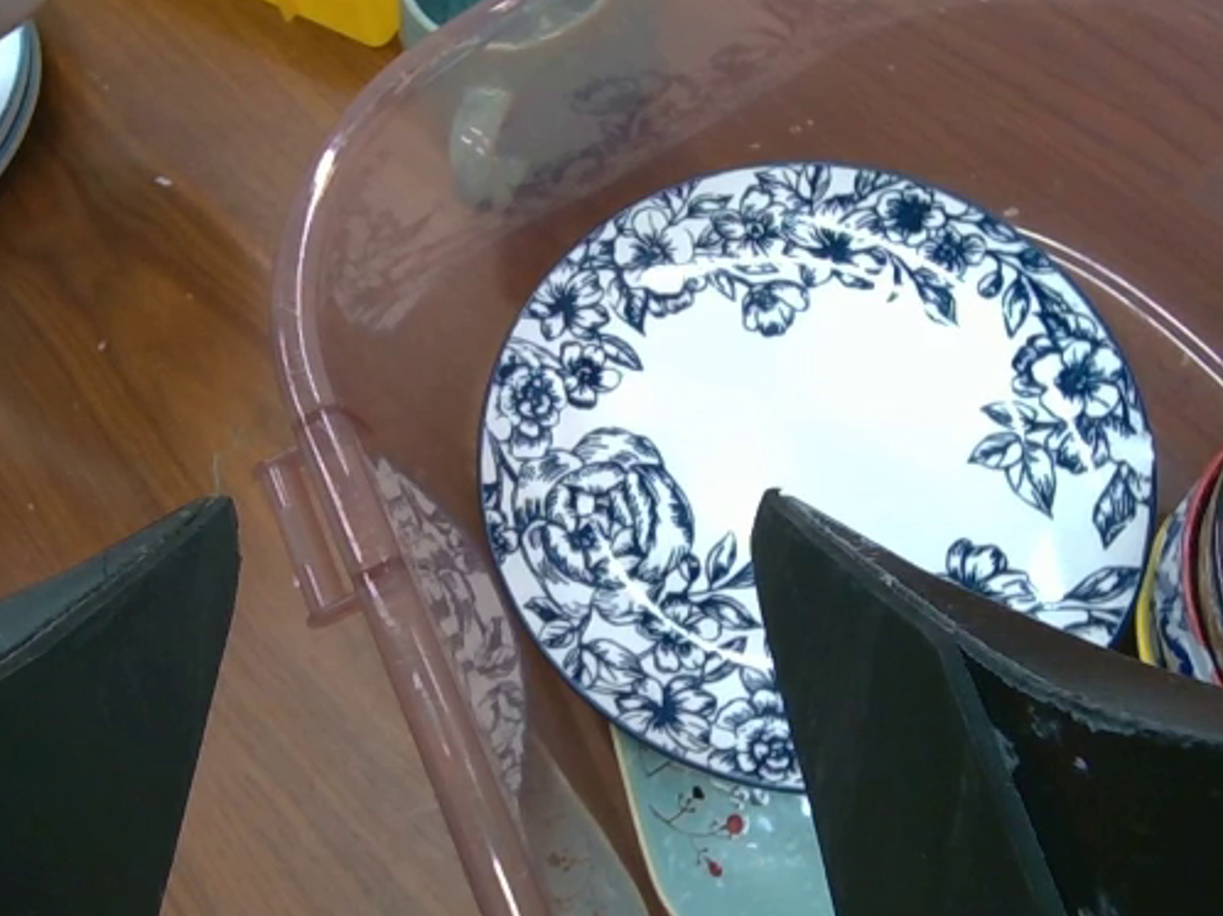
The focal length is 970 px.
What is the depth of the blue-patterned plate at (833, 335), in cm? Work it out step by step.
Physical span ≈ 21.4 cm
Opposite edges: (511, 595), (1096, 315)
Span in pixels = sqrt((1096 - 511)^2 + (595 - 315)^2) = 649 px
Distance = focal length * physical span / span in pixels = 970 * 21.4 / 649 = 32.0 cm
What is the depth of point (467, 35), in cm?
27.0
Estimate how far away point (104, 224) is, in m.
0.468
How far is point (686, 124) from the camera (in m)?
0.337
